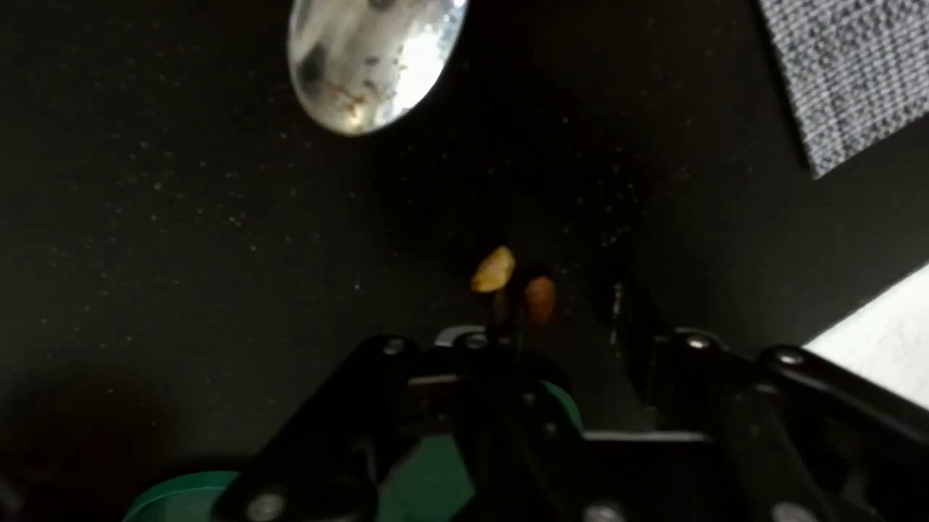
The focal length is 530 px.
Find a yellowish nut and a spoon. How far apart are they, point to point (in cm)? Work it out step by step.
Yellowish nut: pixel (493, 270), depth ≈ 15.4 cm
Spoon: pixel (373, 61), depth ≈ 10.7 cm
Gap across the image ≈ 5.0 cm
Depth gap = 15.4 - 10.7 = 4.7 cm
Distance = √(gap across the image² + depth gap²) = √(5.0² + 4.7²) = 6.9 cm
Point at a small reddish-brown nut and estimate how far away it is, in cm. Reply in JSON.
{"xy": [540, 299], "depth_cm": 16.3}
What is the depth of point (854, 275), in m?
0.171
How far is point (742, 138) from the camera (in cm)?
14.3
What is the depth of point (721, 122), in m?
0.141
